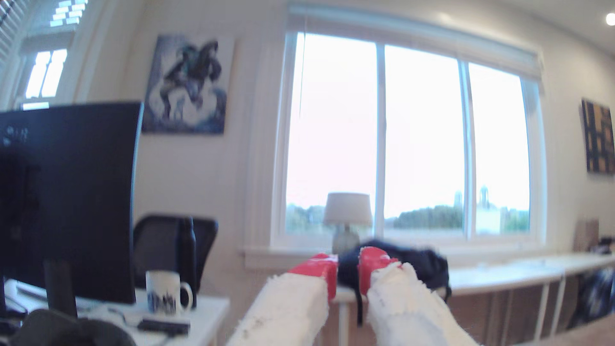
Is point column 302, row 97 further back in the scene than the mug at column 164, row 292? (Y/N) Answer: Y.
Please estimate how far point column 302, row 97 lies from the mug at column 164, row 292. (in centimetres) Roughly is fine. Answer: 124 centimetres.
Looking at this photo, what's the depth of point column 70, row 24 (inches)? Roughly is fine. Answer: 62 inches.
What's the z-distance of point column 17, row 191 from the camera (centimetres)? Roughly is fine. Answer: 63 centimetres.
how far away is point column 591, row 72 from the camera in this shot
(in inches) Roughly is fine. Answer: 85 inches.
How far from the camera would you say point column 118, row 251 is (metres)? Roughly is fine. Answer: 0.68 metres.
